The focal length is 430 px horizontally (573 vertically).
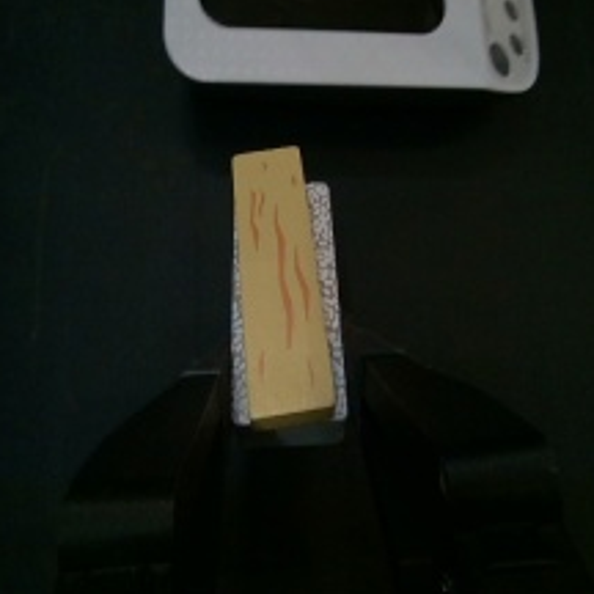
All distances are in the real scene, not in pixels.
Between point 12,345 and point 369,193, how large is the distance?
13.3cm

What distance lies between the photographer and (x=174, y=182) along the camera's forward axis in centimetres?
15.6

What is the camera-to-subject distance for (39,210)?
15.0 centimetres

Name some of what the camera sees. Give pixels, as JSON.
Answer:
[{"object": "stove", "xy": [350, 6]}]

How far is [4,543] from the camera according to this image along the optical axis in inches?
5.21

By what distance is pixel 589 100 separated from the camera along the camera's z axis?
0.18 meters

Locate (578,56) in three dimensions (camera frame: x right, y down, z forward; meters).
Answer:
(0.121, -0.077, 0.186)

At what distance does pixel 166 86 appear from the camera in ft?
0.53

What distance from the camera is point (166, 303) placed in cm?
14.9

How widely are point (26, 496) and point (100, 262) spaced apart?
0.202ft

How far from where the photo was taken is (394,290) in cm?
16.0

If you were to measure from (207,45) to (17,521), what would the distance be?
0.13 meters

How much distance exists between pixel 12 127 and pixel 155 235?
6.3cm

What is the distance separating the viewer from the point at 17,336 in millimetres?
142

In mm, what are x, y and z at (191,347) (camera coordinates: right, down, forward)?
(-37, 13, 148)
